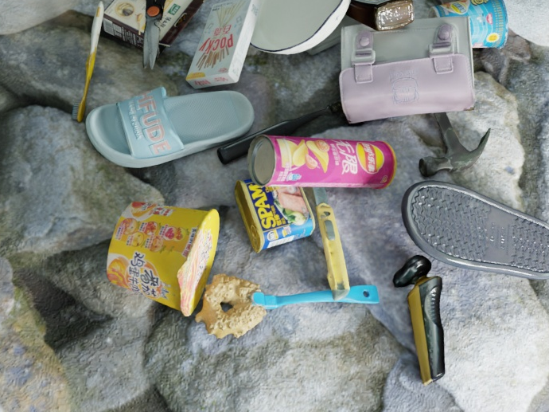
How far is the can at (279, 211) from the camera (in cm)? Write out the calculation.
Edges: (245, 179), (267, 248)
Physical size across the view ≈ 10.2 cm
Size in the image = √((267 − 245)² + (248 − 179)²) = 72 px
Focal length ≈ 730 px
Distance from the camera = focal length × physical size / size in the image = 730 × 10.2 / 72 = 103.4 cm
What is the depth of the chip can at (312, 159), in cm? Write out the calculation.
Edges: (247, 159), (396, 165)
Physical size across the view ≈ 20.6 cm
Size in the image = √((396 − 247)² + (165 − 159)²) = 149 px
Distance from the camera = focal length × physical size / size in the image = 730 × 20.6 / 149 = 100.9 cm
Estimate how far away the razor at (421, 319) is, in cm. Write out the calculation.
Edges: (409, 258), (443, 374)
Physical size across the view ≈ 16.4 cm
Size in the image = √((443 − 409)² + (374 − 258)²) = 121 px
Distance from the camera = focal length × physical size / size in the image = 730 × 16.4 / 121 = 98.9 cm
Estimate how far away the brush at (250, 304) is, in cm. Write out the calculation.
Edges: (205, 290), (377, 303)
Physical size across the view ≈ 23.0 cm
Size in the image = √((377 − 205)² + (303 − 290)²) = 172 px
Distance from the camera = focal length × physical size / size in the image = 730 × 23.0 / 172 = 97.6 cm
